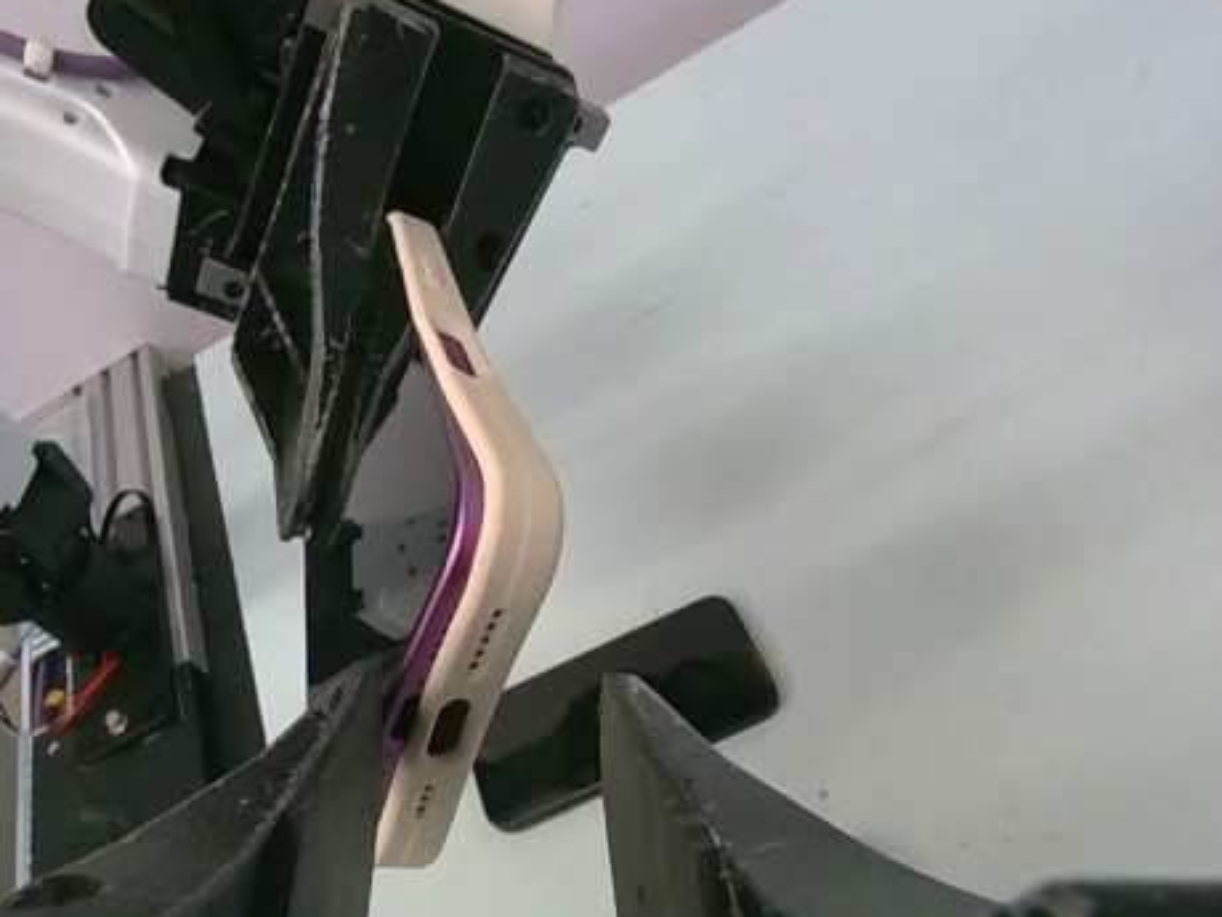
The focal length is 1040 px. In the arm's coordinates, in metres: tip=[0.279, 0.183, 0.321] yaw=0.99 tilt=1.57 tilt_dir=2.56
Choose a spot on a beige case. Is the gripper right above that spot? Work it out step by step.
Beige case: at (516, 564)
Spot straight below the gripper: (496, 696)
Error right in the picture ~ 0.008 m
Error up in the picture ~ 0.014 m
Picture right, in the arm's axes = (cos(yaw), sin(yaw)) = (cos(0.99), sin(0.99)) = (0.549, 0.836)
Picture up, in the arm's axes = (-sin(yaw), cos(yaw)) = (-0.836, 0.549)
Move = error right * picture right + error up * picture up = 0.008 * (0.549, 0.836) + 0.014 * (-0.836, 0.549) = (-0.007, 0.014) m
Goal = tip + move = (0.279, 0.183) + (-0.007, 0.014) = (0.272, 0.197) m
Distance to move = sqrt((-0.007)**2 + 0.014**2) = 0.016 m
Lined up (within 0.02 m)? 0.016 < 0.02, so yes
